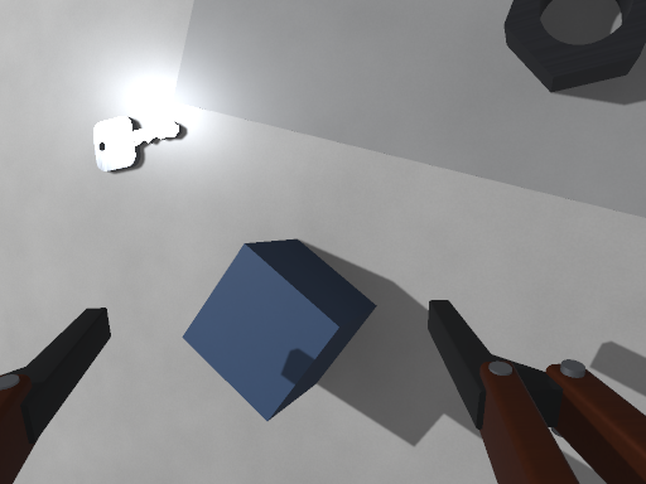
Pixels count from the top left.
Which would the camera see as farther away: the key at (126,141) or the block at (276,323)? the key
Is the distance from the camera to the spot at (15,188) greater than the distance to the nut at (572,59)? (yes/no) yes
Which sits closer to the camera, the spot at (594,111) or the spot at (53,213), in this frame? the spot at (594,111)
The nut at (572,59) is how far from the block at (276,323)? 11.9 cm
